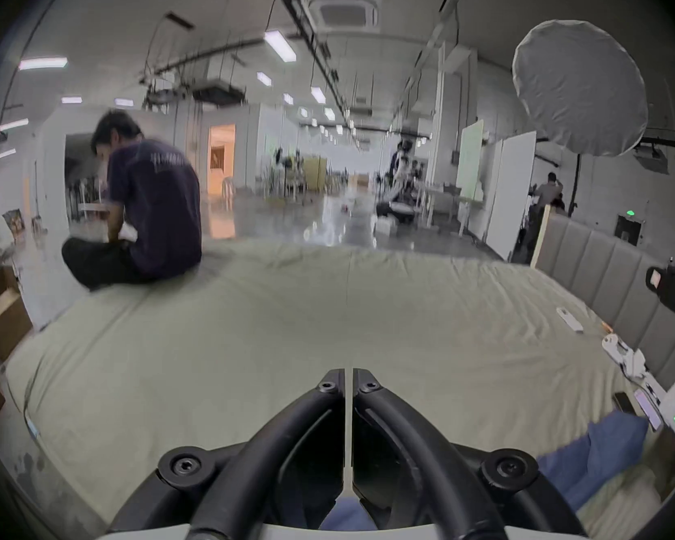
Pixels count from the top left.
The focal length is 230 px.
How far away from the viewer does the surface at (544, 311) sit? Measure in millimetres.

610

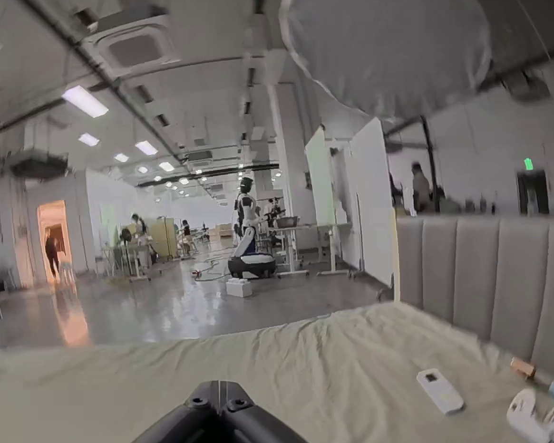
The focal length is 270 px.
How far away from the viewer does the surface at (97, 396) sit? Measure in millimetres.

480

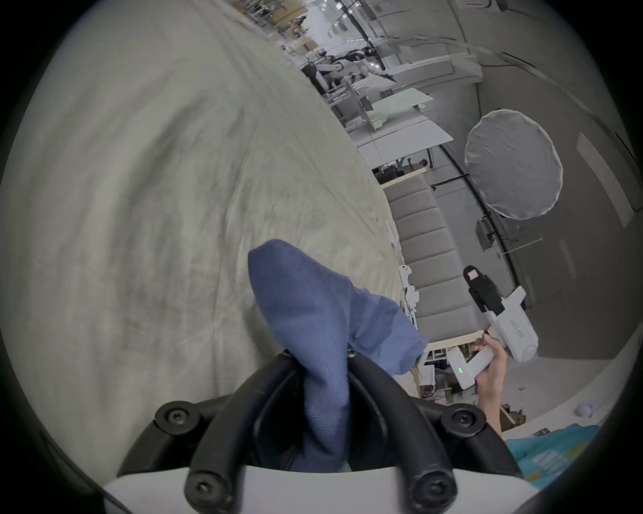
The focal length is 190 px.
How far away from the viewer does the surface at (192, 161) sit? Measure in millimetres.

108

